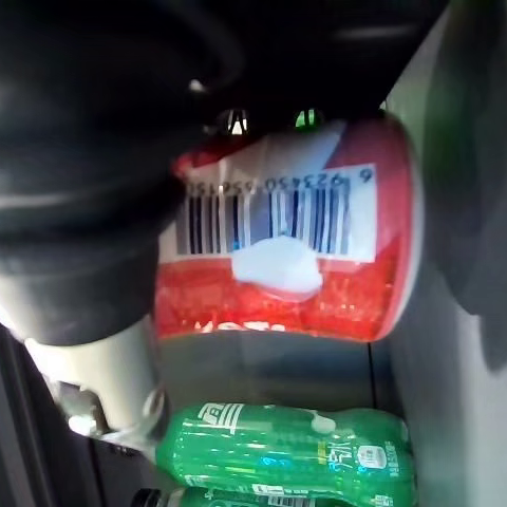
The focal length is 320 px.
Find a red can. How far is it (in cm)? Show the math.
Position in the image: (290, 265)
Edge pixels: (288, 331), (290, 133)
Apparent span = √((290 - 288)² + (331 - 133)²) = 198 px
Actual span ≈ 5.4 cm
Distance = focal length · actual span / apparent span = 320 · 5.4 / 198 = 8.7 cm
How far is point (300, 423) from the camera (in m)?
0.220
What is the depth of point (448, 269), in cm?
9.8
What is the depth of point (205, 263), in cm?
8.9
